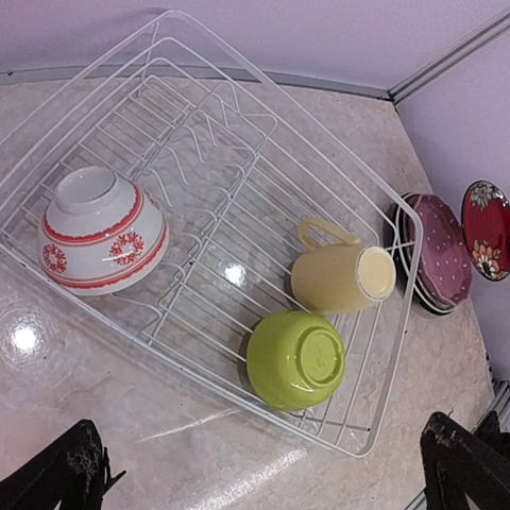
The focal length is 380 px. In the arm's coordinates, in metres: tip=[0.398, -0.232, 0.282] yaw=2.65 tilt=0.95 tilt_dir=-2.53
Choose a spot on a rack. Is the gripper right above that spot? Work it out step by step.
Rack: at (235, 172)
Spot straight below the gripper: (106, 402)
Offset right in the image ≈ 0.132 m
Offset up in the image ≈ 0.276 m
Image right, in the arm's axes = (cos(yaw), sin(yaw)) = (cos(2.65), sin(2.65)) = (-0.882, 0.472)
Image up, in the arm's axes = (-sin(yaw), cos(yaw)) = (-0.472, -0.882)
Move = offset right * image right + offset up * image up = 0.132 * (-0.882, 0.472) + 0.276 * (-0.472, -0.882) = (-0.247, -0.181) m
Goal = tip + move = (0.398, -0.232) + (-0.247, -0.181) = (0.151, -0.413) m
Distance to move = sqrt((-0.247)^2 + (-0.181)^2) = 0.306 m
Lined up (within 0.02 m)? 0.306 >= 0.02, so no
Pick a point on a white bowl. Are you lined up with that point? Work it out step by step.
White bowl: at (102, 233)
Spot straight below the gripper: (106, 402)
Offset right in the image ≈ -0.030 m
Offset up in the image ≈ 0.117 m
Image right, in the arm's axes = (cos(yaw), sin(yaw)) = (cos(2.65), sin(2.65)) = (-0.882, 0.472)
Image up, in the arm's axes = (-sin(yaw), cos(yaw)) = (-0.472, -0.882)
Move = offset right * image right + offset up * image up = -0.030 * (-0.882, 0.472) + 0.117 * (-0.472, -0.882) = (-0.029, -0.117) m
Goal = tip + move = (0.398, -0.232) + (-0.029, -0.117) = (0.369, -0.349) m
Distance to move = sqrt((-0.029)^2 + (-0.117)^2) = 0.121 m
Lined up (within 0.02 m)? 0.121 >= 0.02, so no
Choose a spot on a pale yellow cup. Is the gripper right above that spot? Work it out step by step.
Pale yellow cup: at (345, 276)
Spot straight below the gripper: (106, 402)
Offset right in the image ≈ 0.198 m
Offset up in the image ≈ 0.120 m
Image right, in the arm's axes = (cos(yaw), sin(yaw)) = (cos(2.65), sin(2.65)) = (-0.882, 0.472)
Image up, in the arm's axes = (-sin(yaw), cos(yaw)) = (-0.472, -0.882)
Move = offset right * image right + offset up * image up = 0.198 * (-0.882, 0.472) + 0.120 * (-0.472, -0.882) = (-0.231, -0.012) m
Goal = tip + move = (0.398, -0.232) + (-0.231, -0.012) = (0.167, -0.244) m
Distance to move = sqrt((-0.231)^2 + (-0.012)^2) = 0.231 m
Lined up (within 0.02 m)? 0.231 >= 0.02, so no
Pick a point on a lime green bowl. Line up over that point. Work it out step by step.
Lime green bowl: at (295, 350)
Spot straight below the gripper: (106, 402)
Offset right in the image ≈ 0.161 m
Offset up in the image ≈ 0.052 m
Image right, in the arm's axes = (cos(yaw), sin(yaw)) = (cos(2.65), sin(2.65)) = (-0.882, 0.472)
Image up, in the arm's axes = (-sin(yaw), cos(yaw)) = (-0.472, -0.882)
Move = offset right * image right + offset up * image up = 0.161 * (-0.882, 0.472) + 0.052 * (-0.472, -0.882) = (-0.167, 0.030) m
Goal = tip + move = (0.398, -0.232) + (-0.167, 0.030) = (0.231, -0.202) m
Distance to move = sqrt((-0.167)^2 + 0.030^2) = 0.170 m
Lined up before the move (within 0.02 m)? 0.170 >= 0.02, so no
